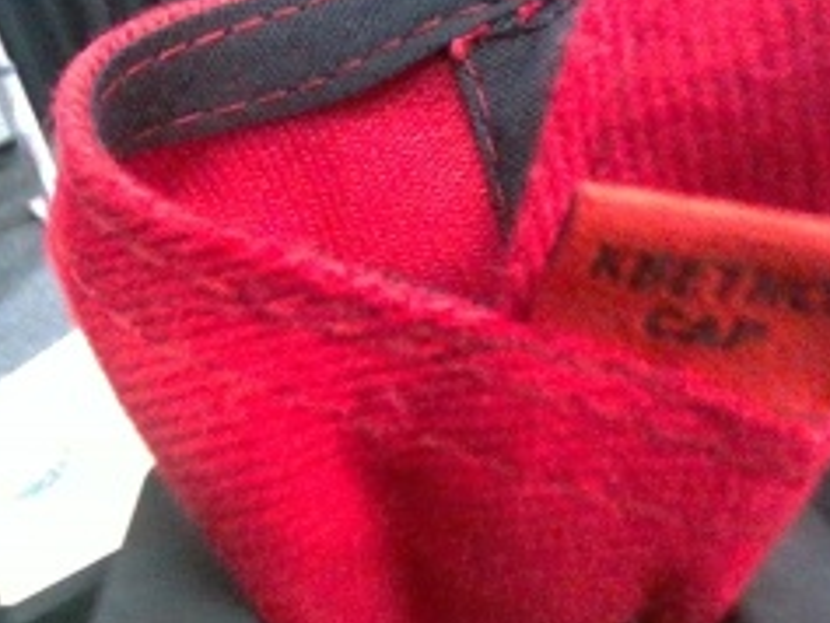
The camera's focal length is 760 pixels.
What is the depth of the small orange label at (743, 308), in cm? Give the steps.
Actual span ≈ 1.3 cm
Edges: (728, 391), (762, 208)
Span in the image = sqrt((762 - 728)^2 + (391 - 208)^2) = 186 px
Depth = focal length * actual span / span in the image = 760 * 1.3 / 186 = 5.3 cm
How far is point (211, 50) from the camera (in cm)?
8.3
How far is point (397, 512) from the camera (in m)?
0.06
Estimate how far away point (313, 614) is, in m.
0.06
